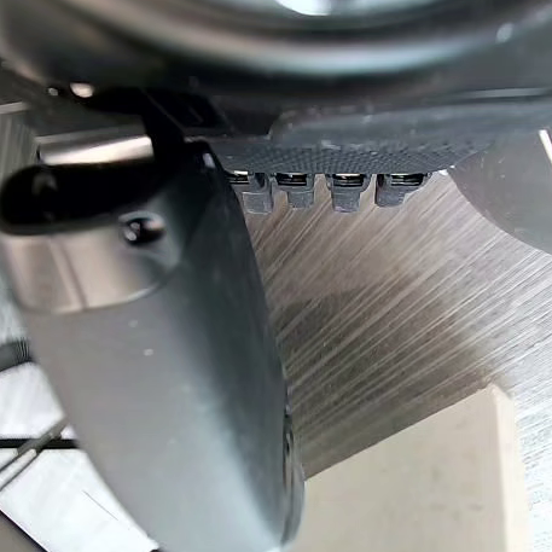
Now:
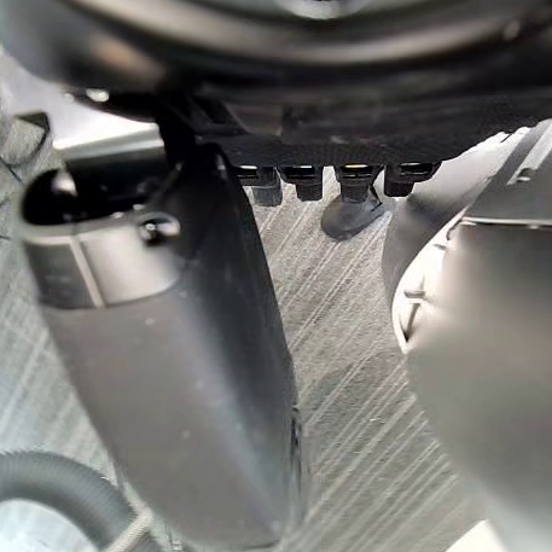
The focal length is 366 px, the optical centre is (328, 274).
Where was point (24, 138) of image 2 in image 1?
hidden
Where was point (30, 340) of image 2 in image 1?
hidden
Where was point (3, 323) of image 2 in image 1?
hidden
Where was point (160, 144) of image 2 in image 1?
moved
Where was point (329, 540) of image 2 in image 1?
hidden
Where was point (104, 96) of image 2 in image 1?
moved
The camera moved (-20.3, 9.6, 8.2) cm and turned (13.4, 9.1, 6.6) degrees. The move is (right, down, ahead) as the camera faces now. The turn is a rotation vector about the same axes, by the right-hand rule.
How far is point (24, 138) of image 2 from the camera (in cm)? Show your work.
Match in image 1: hidden, so can't triangulate
Estimated depth ≈ 64.3 cm
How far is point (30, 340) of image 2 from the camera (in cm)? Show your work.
Match in image 1: hidden, so can't triangulate
Estimated depth ≈ 74.2 cm
